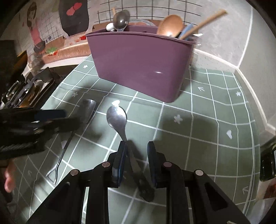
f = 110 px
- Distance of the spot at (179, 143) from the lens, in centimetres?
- 12.9 cm
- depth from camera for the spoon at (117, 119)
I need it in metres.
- 0.152 m
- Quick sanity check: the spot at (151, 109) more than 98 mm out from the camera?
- yes
